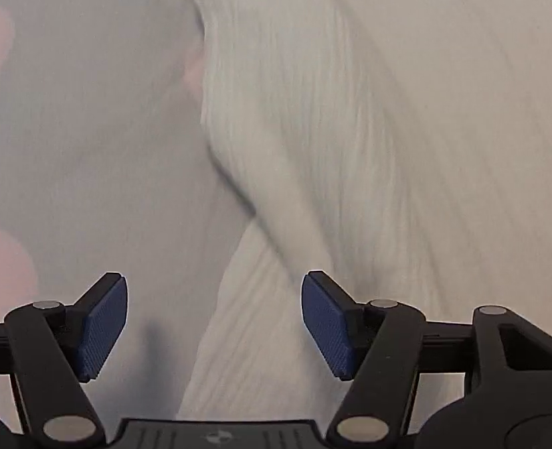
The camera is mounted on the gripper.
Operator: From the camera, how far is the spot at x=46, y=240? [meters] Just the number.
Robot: 0.209
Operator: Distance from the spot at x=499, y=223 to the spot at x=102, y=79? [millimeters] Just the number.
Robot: 207
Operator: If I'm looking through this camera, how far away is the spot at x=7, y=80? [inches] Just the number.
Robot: 9.1
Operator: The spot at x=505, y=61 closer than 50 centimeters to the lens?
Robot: yes
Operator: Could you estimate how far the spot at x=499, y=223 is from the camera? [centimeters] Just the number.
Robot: 21.9
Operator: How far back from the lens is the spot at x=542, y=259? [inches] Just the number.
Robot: 8.5
